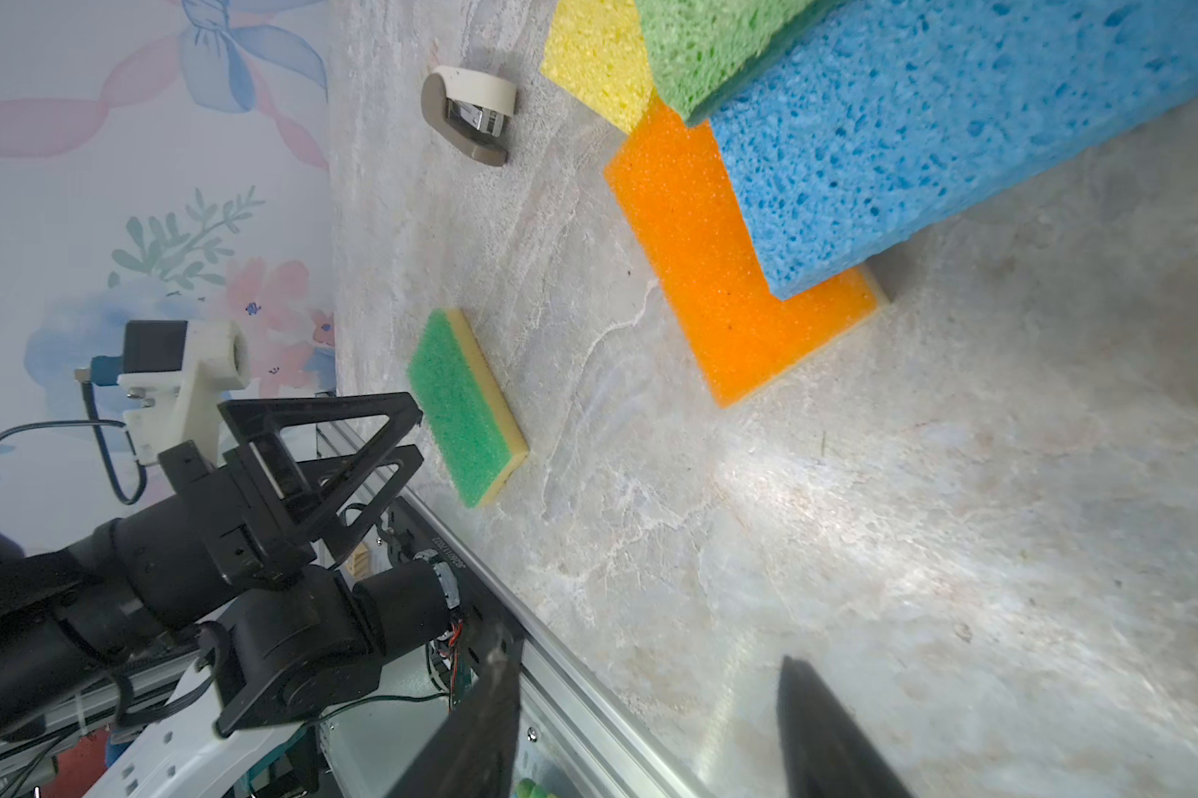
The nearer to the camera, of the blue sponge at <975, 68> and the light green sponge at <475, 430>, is the blue sponge.
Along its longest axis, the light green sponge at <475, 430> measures 0.12 meters.
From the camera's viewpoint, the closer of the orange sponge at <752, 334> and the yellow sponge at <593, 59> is the orange sponge.
